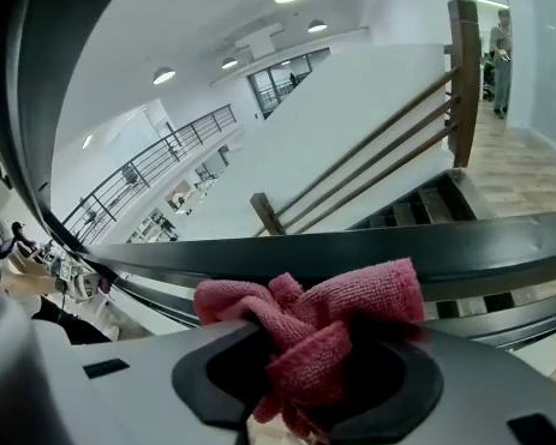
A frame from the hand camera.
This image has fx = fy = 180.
From where the picture was taken, the spot at pixel (264,206) is about 7.3 feet away.
The spot at pixel (424,150) is at a depth of 3.8 feet.
Of the spot at pixel (167,125) and the spot at pixel (252,109), the more remote from the camera is the spot at pixel (252,109).
The camera sees the spot at pixel (220,185) at a depth of 7.7 feet.
The distance of the spot at pixel (424,150) from the spot at pixel (381,203) is about 2.3 feet.
Between the spot at pixel (381,203) and the spot at pixel (190,152), the one closer to the camera is the spot at pixel (381,203).
